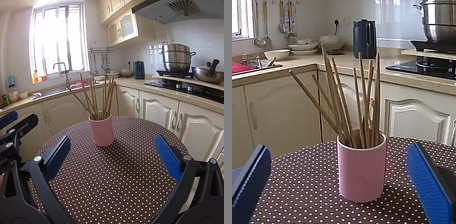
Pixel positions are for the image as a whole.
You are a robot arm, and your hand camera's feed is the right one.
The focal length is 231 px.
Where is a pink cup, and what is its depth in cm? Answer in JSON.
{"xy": [361, 167], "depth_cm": 34.8}
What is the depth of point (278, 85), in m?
1.130
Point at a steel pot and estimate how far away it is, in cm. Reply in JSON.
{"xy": [449, 16], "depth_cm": 88.2}
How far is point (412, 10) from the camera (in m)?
1.403
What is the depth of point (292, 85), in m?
1.188
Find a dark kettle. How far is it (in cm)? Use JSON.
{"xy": [365, 39], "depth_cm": 133.7}
